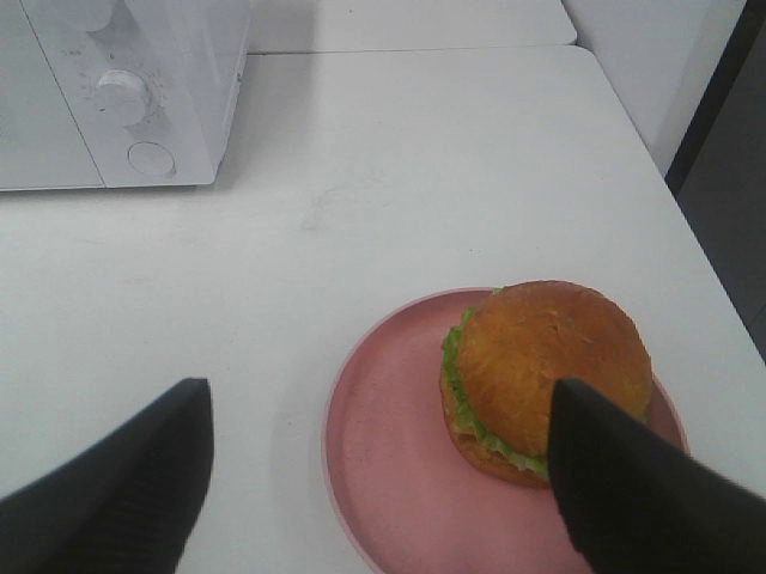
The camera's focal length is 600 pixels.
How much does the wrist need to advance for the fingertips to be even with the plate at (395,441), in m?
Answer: 0.204
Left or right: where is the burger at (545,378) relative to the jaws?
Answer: right
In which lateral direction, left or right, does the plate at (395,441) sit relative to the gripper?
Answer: right
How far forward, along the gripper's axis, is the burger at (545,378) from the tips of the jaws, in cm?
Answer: 14.9
